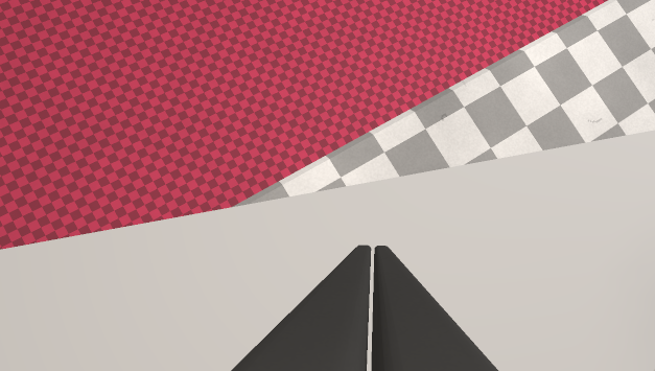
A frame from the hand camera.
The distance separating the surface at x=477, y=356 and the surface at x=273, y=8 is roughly 1046 mm.
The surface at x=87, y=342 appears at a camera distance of 149 mm.
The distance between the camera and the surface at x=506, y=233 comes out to 173 mm.
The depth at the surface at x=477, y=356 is 77 mm.
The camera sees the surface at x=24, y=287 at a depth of 149 mm.
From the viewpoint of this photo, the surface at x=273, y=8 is 1042 mm away.
